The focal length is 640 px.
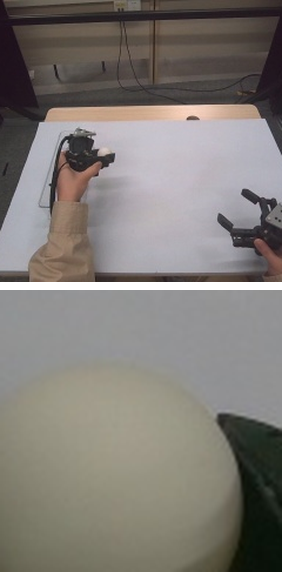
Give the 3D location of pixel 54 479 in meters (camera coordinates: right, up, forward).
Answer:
(-0.010, -0.005, 0.070)

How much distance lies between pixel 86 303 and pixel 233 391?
0.221 feet

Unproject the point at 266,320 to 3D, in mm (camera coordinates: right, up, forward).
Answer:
(51, 46, 281)

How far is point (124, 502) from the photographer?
7.0cm

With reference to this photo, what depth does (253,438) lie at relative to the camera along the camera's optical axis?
0.271 ft

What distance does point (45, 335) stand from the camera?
0.242m

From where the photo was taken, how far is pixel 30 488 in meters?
0.071

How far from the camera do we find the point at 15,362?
0.760ft

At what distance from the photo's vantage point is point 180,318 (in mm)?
268

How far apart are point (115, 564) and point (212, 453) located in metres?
0.017

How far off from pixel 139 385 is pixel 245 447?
0.015 m

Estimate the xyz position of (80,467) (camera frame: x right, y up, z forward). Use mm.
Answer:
(-7, -4, 70)

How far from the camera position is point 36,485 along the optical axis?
7.1 cm

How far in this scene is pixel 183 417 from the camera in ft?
0.254

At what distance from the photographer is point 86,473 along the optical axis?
0.070 m

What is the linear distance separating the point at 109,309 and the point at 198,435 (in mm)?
190
